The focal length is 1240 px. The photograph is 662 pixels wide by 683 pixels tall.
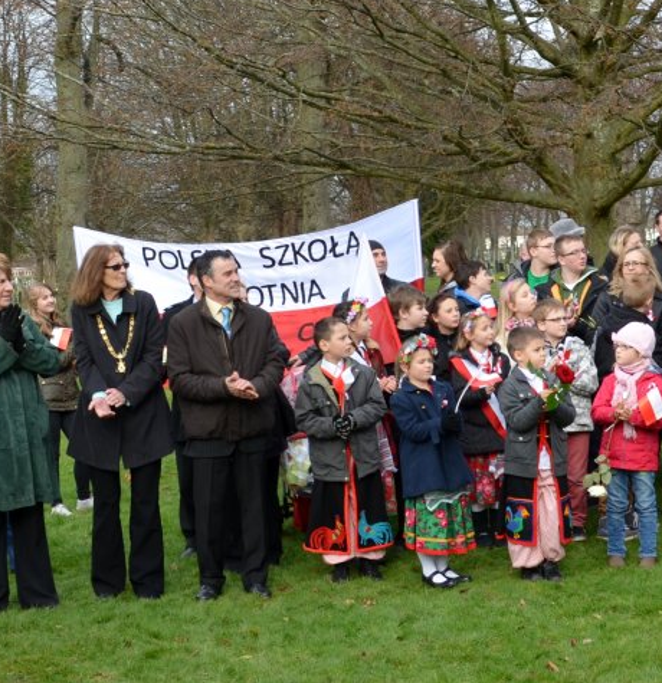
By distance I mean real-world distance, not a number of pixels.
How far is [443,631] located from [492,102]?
606 centimetres

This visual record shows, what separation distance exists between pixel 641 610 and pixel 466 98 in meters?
5.73

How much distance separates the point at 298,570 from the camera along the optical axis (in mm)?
8456

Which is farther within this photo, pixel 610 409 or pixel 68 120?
pixel 68 120

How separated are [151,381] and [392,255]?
9.29 feet

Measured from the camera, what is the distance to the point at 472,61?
10938 mm

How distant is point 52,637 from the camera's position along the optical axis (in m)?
7.10

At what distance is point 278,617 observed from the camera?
7.36 m

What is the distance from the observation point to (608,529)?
8.03 m

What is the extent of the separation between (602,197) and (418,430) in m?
4.84

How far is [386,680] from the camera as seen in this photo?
6.17 meters

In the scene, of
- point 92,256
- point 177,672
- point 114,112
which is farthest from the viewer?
point 114,112

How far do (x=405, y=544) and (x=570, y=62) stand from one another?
5.27 meters

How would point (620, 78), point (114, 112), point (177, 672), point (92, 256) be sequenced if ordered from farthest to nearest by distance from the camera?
point (114, 112) > point (620, 78) > point (92, 256) > point (177, 672)

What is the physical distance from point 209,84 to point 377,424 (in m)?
4.83

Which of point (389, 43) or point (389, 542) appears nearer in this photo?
point (389, 542)

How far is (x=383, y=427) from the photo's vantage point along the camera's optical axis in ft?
28.4

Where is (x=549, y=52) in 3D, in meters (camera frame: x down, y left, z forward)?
(-2.73, -2.05, 11.65)

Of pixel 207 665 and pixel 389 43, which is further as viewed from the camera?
pixel 389 43

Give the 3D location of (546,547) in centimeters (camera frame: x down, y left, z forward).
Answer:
(129, -135, 773)

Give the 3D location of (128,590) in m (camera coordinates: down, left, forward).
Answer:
(1.63, 1.32, 8.09)

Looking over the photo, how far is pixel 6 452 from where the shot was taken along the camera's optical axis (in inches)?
294

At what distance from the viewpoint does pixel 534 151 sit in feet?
37.2
